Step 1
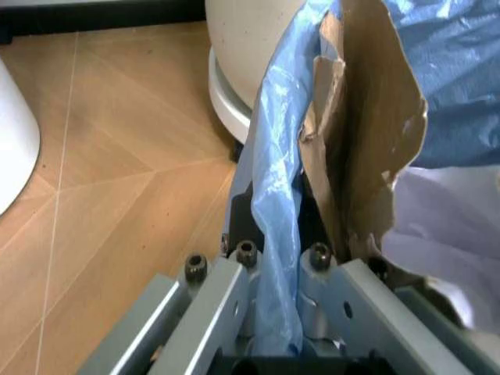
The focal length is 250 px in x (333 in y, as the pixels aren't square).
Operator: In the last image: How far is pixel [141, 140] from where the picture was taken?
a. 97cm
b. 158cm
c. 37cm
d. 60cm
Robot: d
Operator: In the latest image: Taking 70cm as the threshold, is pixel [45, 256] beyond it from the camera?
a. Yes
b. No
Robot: b
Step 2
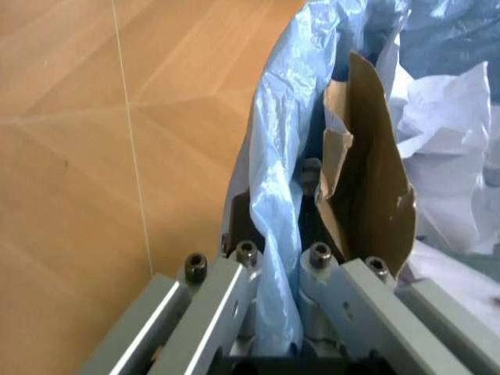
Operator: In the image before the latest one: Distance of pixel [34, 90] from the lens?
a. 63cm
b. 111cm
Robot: a
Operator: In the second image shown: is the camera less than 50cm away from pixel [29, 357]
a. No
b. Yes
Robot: b
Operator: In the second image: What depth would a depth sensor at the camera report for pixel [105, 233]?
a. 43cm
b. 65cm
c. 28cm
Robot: a
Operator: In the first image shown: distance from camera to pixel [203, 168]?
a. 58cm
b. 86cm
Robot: a
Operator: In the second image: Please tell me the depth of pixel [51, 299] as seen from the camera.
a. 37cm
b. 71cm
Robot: a
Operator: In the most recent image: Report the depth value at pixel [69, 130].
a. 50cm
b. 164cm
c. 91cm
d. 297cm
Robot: a
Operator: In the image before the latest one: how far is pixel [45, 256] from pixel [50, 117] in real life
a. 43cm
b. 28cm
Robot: b
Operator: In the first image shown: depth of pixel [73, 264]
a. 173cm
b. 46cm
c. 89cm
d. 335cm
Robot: b
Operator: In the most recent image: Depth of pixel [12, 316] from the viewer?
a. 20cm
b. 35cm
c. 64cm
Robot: b
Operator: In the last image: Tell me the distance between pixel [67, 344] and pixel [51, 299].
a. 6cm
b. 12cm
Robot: a
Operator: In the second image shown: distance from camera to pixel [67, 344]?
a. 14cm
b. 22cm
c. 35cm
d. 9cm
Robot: c
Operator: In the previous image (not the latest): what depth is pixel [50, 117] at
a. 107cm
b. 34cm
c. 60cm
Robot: c
